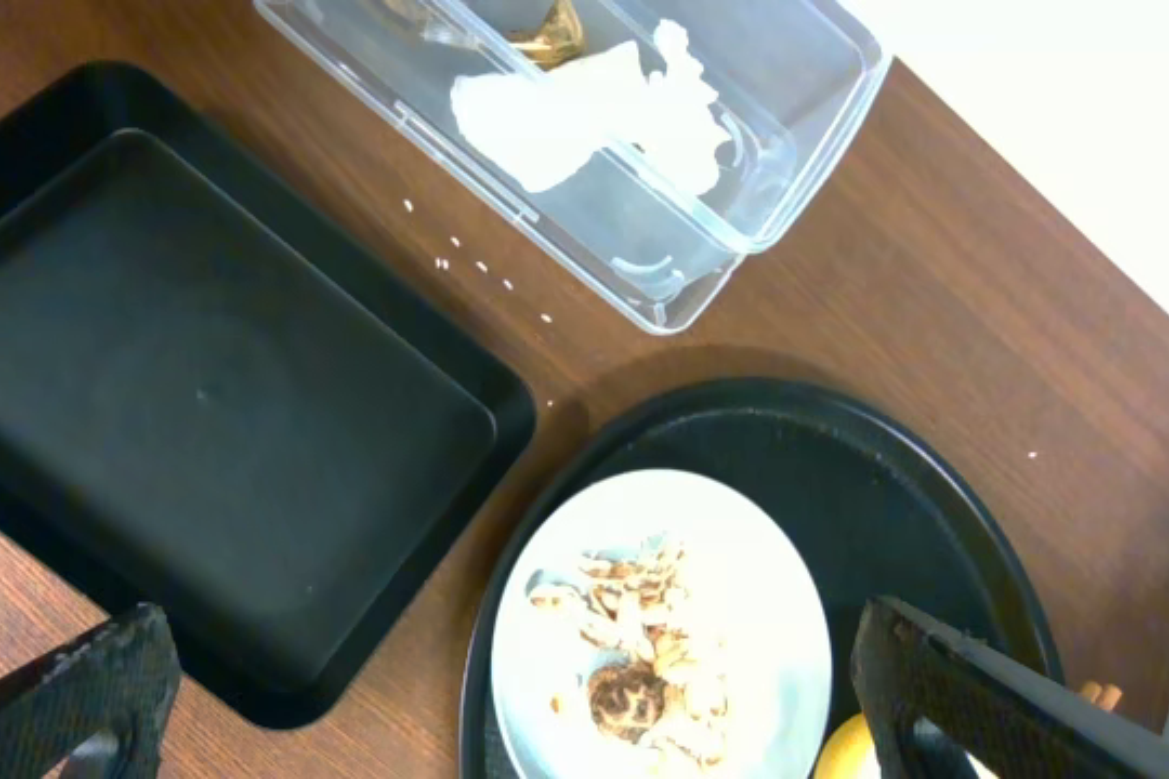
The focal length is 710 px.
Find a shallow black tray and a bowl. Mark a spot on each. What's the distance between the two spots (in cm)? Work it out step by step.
Shallow black tray: at (133, 353), depth ≈ 32.9 cm
Bowl: at (641, 509), depth ≈ 37.2 cm
Offset in the image plane ≈ 25.9 cm
Depth offset = 37.2 - 32.9 = 4.3 cm
Total distance = sqrt(offset in the image plane^2 + depth offset^2) = sqrt(25.9^2 + 4.3^2) = 26.3 cm
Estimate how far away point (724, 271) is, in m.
0.430
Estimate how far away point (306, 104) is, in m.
0.388
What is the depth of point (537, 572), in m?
0.348
